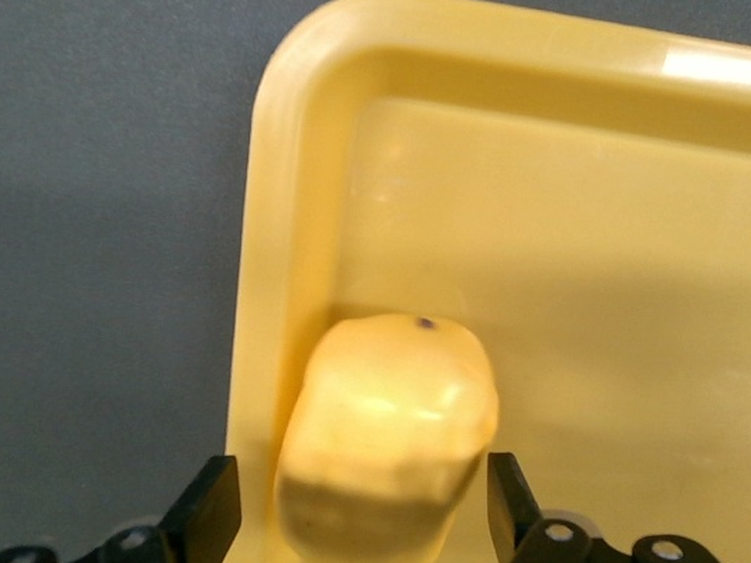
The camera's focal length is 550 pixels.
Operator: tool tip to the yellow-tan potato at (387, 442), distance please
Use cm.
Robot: 2.4 cm
